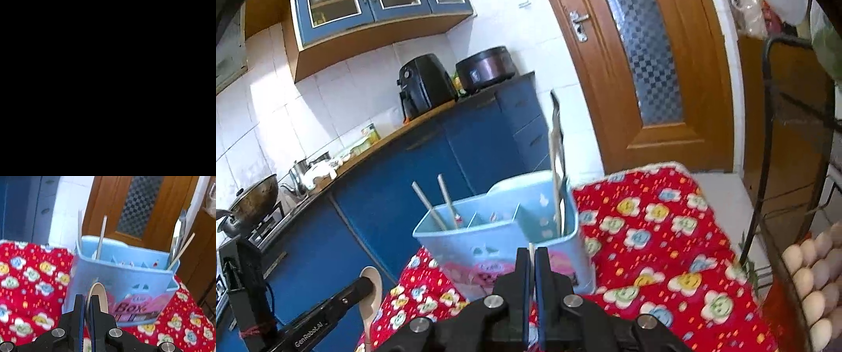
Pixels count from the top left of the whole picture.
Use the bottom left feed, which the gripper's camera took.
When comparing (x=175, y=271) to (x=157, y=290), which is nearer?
(x=157, y=290)

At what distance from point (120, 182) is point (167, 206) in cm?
45.9

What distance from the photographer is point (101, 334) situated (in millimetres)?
81

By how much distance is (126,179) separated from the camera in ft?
4.09

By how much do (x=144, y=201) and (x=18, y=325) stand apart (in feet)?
4.45

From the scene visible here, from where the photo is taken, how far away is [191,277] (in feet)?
3.72

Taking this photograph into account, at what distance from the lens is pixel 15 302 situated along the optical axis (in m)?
0.27

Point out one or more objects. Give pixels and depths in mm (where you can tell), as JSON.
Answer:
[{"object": "light blue utensil box", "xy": [120, 287], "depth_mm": 233}, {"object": "wooden door", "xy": [149, 178], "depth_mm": 1244}, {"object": "red smiley-print tablecloth", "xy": [5, 295], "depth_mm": 270}, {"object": "wooden spoon", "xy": [101, 294]}]

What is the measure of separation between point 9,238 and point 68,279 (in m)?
0.62

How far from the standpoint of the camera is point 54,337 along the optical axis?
71 millimetres

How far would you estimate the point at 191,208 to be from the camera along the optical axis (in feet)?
4.39

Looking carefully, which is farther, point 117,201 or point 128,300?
point 117,201

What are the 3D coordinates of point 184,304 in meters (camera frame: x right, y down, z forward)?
(0.215, 0.112, 0.425)

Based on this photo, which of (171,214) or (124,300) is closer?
(124,300)

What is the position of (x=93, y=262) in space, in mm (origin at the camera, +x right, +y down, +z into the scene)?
(-17, -1, 206)

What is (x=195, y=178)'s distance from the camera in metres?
1.20

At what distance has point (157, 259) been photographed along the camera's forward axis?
308mm

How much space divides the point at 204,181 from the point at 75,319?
5.217ft
